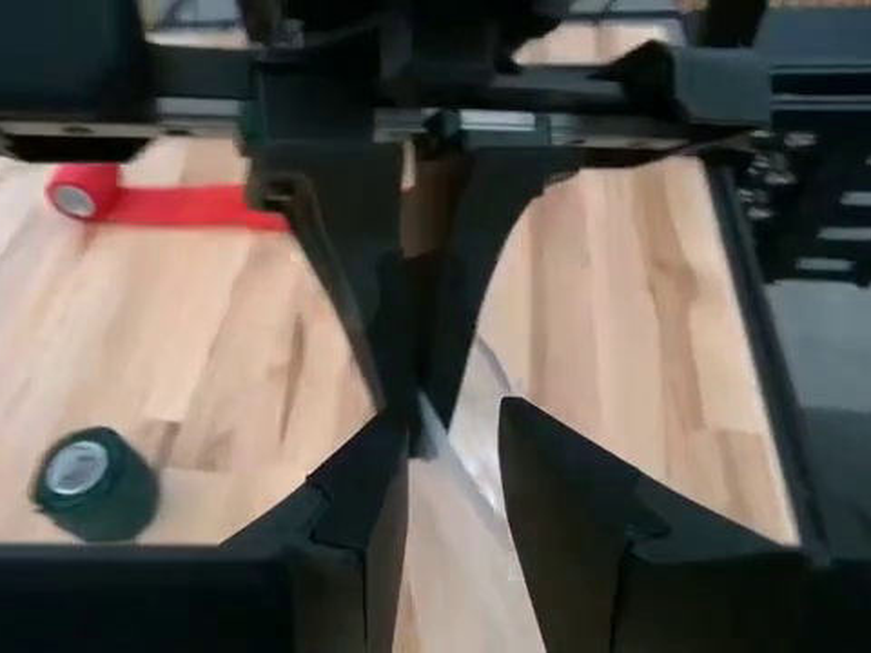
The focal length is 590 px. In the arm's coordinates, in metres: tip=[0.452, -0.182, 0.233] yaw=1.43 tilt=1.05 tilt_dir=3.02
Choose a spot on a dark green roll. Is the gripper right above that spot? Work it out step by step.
Dark green roll: at (95, 481)
Going straight down, the gripper lands: below the picture
Offset right in the picture ≈ -0.176 m
Offset up in the picture ≈ 0.081 m
Picture right, in the arm's axes = (cos(yaw), sin(yaw)) = (cos(1.43), sin(1.43)) = (0.140, 0.990)
Picture up, in the arm's axes = (-sin(yaw), cos(yaw)) = (-0.990, 0.140)
Move = offset right × picture right + offset up × picture up = -0.176 × (0.140, 0.990) + 0.081 × (-0.990, 0.140) = (-0.105, -0.163) m
Goal = tip + move = (0.452, -0.182) + (-0.105, -0.163) = (0.347, -0.345) m
Length of the move = √((-0.105)² + (-0.163)²) = 0.194 m
Lined up (within 0.02 m)? 0.194 ≥ 0.02, so no
